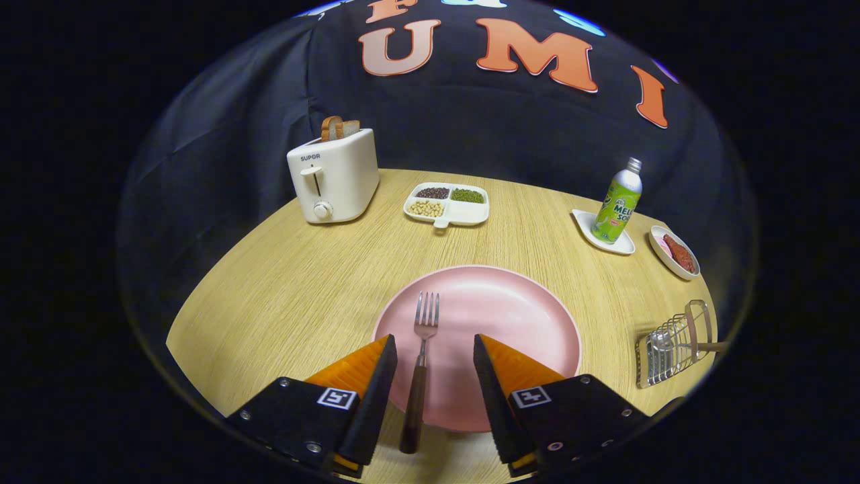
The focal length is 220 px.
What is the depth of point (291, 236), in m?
0.345
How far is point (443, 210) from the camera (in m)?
0.392
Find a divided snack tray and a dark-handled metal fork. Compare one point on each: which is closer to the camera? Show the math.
Divided snack tray: at (461, 212), depth ≈ 38.8 cm
Dark-handled metal fork: at (425, 316), depth ≈ 22.2 cm
Comparison: 22.2 < 38.8
Answer: dark-handled metal fork
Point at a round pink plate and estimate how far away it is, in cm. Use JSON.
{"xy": [497, 304], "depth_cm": 23.8}
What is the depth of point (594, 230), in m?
0.360
